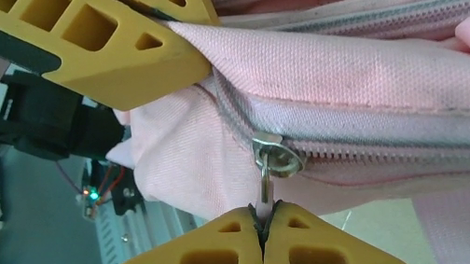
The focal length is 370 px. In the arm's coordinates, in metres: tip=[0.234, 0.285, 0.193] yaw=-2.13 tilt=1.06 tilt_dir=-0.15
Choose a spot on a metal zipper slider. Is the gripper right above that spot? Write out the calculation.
Metal zipper slider: at (278, 156)
Going straight down, the gripper lands at: (439, 255)
Gap right in the image ≈ 0.009 m (as if seen from straight overhead; perspective puts the point's pixel left of the landing spot)
Gap up in the image ≈ 0.015 m
Image right, in the arm's axes = (cos(yaw), sin(yaw)) = (cos(-2.13), sin(-2.13)) = (-0.531, -0.848)
Image up, in the arm's axes = (-sin(yaw), cos(yaw)) = (0.848, -0.531)
Move = gap right × image right + gap up × image up = 0.009 × (-0.531, -0.848) + 0.015 × (0.848, -0.531) = (0.008, -0.016) m
Target = tip + move = (0.234, 0.285) + (0.008, -0.016) = (0.242, 0.269) m
Distance to move = √(0.008² + (-0.016)²) = 0.018 m
Lined up (within 0.02 m)? 0.018 < 0.02, so yes
